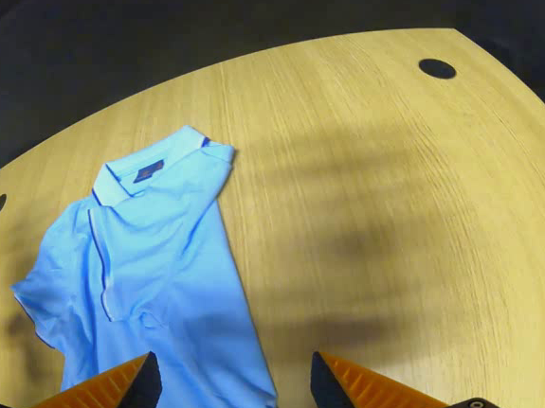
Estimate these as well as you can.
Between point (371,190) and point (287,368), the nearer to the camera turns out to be point (287,368).
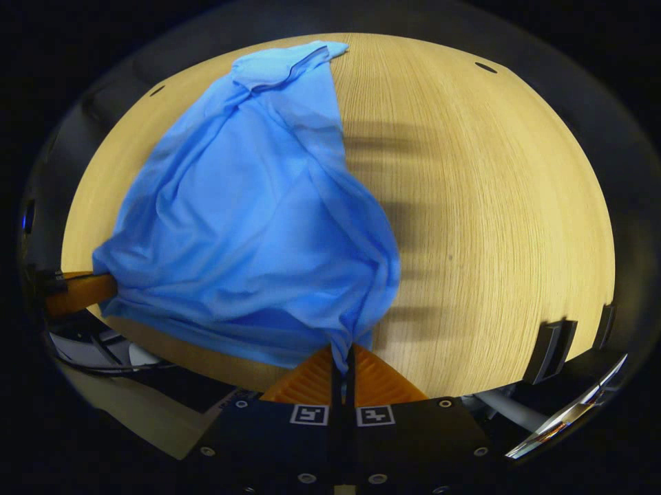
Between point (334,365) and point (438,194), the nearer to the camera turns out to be point (334,365).
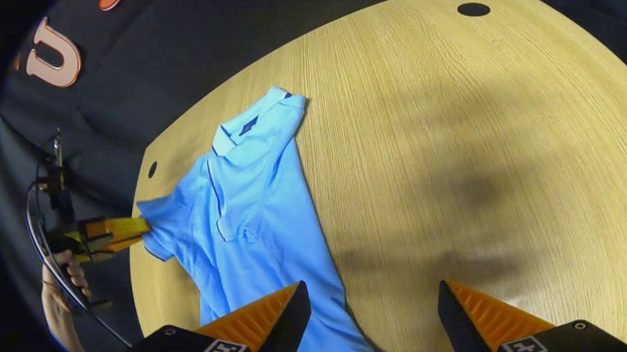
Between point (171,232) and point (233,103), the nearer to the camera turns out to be point (171,232).
